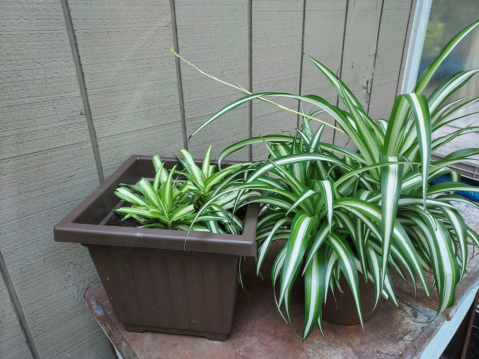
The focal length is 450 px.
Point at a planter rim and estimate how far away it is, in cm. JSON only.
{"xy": [153, 233], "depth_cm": 62.9}
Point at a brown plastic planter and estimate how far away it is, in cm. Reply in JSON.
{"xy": [160, 263], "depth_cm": 66.6}
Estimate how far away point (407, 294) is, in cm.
81.6
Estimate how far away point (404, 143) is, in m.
0.69
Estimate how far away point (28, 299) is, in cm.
79.8
